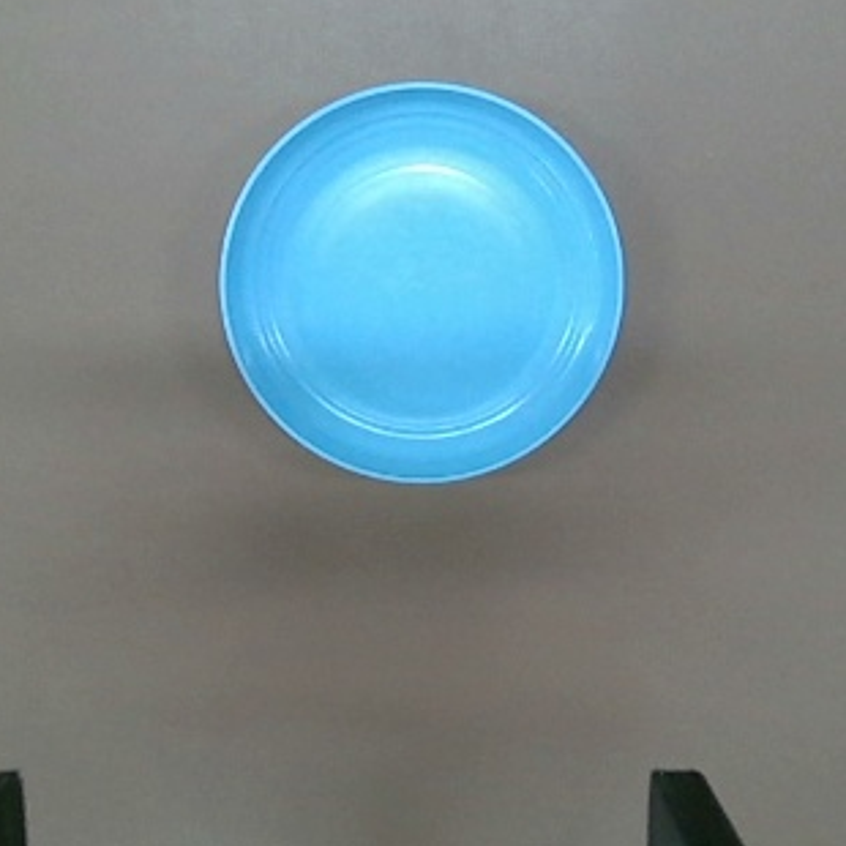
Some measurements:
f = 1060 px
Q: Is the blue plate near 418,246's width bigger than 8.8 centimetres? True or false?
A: true
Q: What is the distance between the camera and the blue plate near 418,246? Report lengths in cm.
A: 52.9 centimetres
